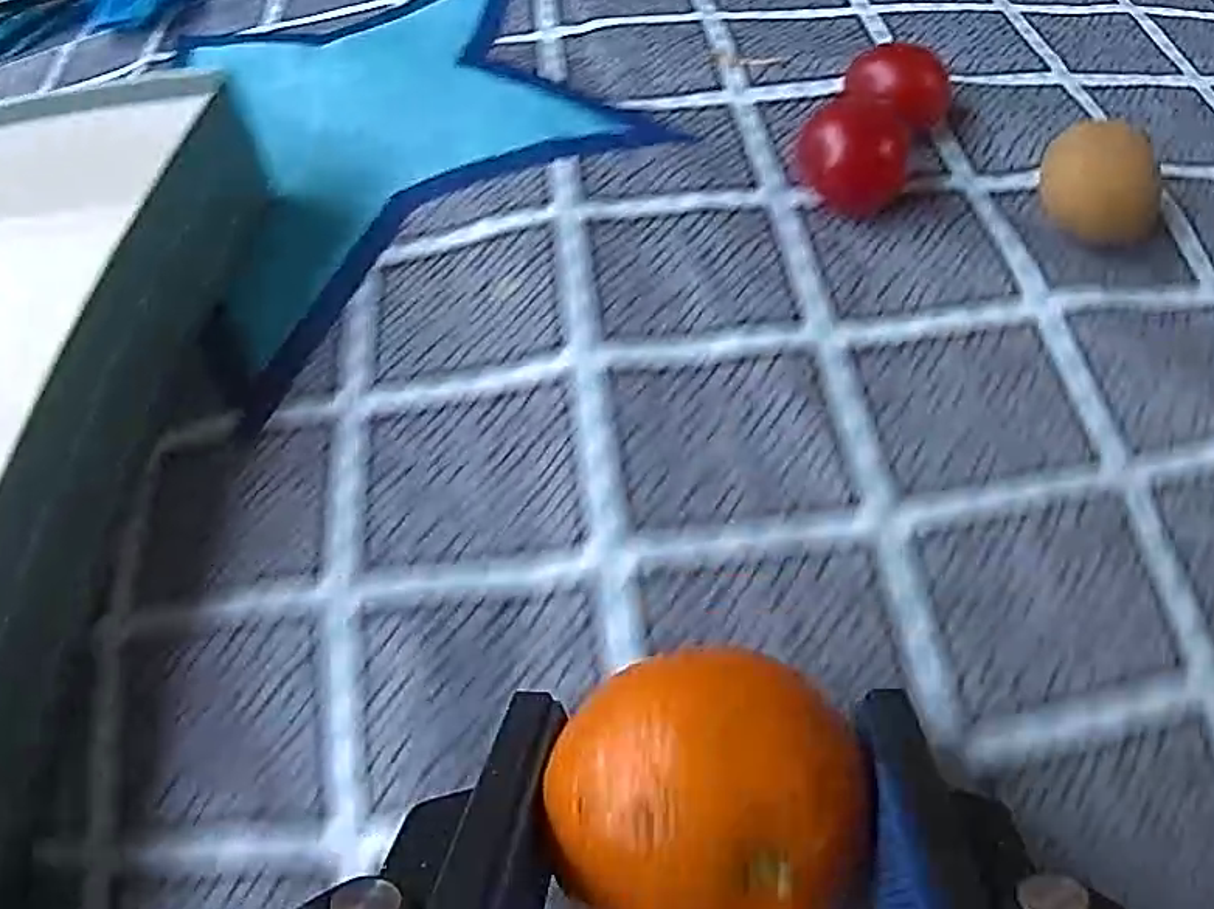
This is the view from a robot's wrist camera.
Does a 1 cm opening suffice to grasp the tomato near (853,148) across its width?

no

How far into the scene is the orange near (707,784), counting from the camera?

9.1 cm

